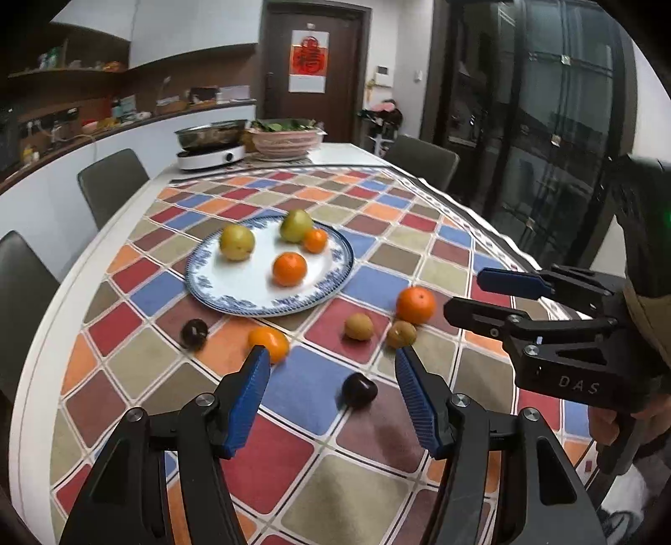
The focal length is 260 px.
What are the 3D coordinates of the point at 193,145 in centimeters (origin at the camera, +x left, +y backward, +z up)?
(45.2, -65.6, 45.1)

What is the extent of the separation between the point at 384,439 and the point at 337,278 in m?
0.18

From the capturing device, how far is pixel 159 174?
2.361 feet

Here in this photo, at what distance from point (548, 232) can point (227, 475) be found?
5.014 ft

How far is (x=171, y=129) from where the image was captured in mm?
1372

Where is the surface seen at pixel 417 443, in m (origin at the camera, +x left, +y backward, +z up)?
(-0.065, -0.164, -0.122)

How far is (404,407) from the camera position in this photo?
18.9 cm

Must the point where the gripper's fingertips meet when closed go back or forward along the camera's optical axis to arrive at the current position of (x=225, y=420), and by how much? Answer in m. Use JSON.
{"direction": "back", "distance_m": 0.061}

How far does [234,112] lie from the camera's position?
148.4cm

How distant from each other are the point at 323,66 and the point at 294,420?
262.5 cm

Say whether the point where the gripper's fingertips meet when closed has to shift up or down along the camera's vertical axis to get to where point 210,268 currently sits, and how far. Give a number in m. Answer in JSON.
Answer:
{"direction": "up", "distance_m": 0.055}

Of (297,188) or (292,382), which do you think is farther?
(297,188)

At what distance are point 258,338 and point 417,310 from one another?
0.495 feet

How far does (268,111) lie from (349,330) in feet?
7.84

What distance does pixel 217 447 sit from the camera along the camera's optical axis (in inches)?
2.34

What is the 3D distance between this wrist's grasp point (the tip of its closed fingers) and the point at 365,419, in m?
0.09

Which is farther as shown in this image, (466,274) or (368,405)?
(466,274)

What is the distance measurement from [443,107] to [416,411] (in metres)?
2.18

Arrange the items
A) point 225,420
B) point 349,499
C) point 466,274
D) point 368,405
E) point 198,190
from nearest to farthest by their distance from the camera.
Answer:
1. point 225,420
2. point 349,499
3. point 368,405
4. point 466,274
5. point 198,190

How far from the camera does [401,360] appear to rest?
112 mm

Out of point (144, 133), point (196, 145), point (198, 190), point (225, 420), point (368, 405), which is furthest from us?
point (144, 133)

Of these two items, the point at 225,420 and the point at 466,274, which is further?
the point at 466,274

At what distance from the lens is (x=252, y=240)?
0.32 meters

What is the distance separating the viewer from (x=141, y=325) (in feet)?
0.75

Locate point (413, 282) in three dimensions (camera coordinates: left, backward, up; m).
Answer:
(-0.103, -0.318, 0.003)

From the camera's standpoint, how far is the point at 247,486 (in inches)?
5.15

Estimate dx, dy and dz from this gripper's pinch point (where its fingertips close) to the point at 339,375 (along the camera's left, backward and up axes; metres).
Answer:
(-0.006, -0.081, -0.042)
